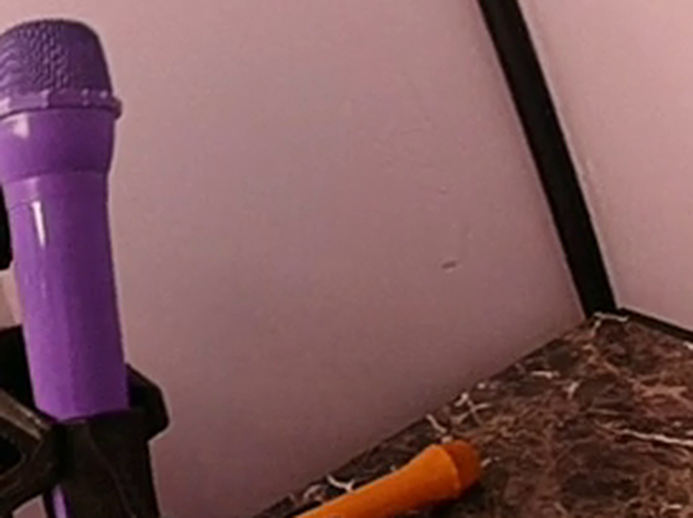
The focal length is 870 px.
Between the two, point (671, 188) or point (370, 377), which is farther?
point (370, 377)

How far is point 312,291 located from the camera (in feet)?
2.817

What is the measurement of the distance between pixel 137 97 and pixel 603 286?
0.545 m

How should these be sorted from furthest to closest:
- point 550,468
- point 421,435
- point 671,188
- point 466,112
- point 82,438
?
1. point 466,112
2. point 421,435
3. point 671,188
4. point 550,468
5. point 82,438

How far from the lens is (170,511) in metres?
0.836

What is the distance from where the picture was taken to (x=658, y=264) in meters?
0.845

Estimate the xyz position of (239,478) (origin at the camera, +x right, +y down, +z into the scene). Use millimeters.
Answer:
(-111, 221, 856)

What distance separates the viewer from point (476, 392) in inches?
34.00

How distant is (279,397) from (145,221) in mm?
223

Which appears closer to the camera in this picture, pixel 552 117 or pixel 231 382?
pixel 231 382

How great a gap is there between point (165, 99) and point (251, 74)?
3.34 inches

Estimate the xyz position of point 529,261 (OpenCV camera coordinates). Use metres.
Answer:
(0.203, 0.002, 0.946)

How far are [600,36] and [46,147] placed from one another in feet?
2.107

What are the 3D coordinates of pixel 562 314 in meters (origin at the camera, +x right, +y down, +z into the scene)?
(0.248, 0.062, 0.972)

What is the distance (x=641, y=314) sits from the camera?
3.003 ft

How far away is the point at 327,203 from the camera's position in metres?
0.852

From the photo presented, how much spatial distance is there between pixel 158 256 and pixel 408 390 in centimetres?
30.3

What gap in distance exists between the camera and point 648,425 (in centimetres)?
69.3

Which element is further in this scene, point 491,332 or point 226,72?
point 491,332

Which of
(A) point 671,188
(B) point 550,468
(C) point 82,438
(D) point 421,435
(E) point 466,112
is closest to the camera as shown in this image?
(C) point 82,438

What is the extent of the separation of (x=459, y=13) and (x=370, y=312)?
0.323 m

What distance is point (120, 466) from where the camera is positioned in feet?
0.869

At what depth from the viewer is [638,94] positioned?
2.486 feet
